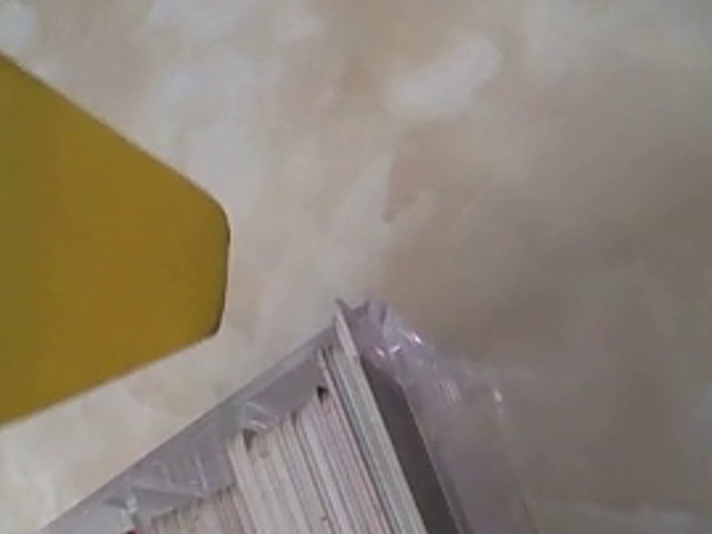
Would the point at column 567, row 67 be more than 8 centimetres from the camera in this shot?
Yes
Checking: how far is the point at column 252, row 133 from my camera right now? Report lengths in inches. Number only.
9.5
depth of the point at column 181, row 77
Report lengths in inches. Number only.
10.0
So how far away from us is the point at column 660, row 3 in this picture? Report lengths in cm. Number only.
19.1
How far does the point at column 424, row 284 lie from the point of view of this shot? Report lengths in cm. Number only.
21.2
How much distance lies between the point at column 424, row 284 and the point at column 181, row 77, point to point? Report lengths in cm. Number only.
8.3
